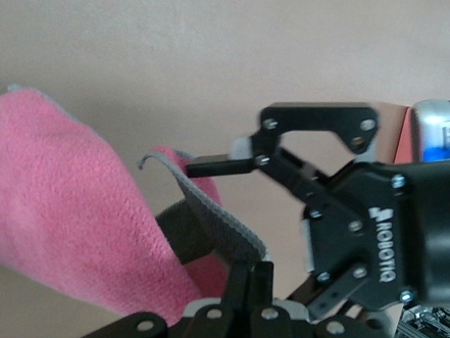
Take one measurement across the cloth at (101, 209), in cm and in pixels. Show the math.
True size ≈ 8.1 cm
Edges: (66, 293), (122, 161)
Size in the image = sqrt((122 - 66)^2 + (293 - 161)^2) = 143 px
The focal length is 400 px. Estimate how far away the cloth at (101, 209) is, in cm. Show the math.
Distance = focal length * true size / size in the image = 400 * 8.1 / 143 = 22.7 cm
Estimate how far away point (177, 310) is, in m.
0.179
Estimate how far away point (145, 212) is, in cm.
19.5
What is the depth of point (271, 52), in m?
0.660
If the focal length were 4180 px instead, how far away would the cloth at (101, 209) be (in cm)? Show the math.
Distance = focal length * true size / size in the image = 4180 * 8.1 / 143 = 236.8 cm
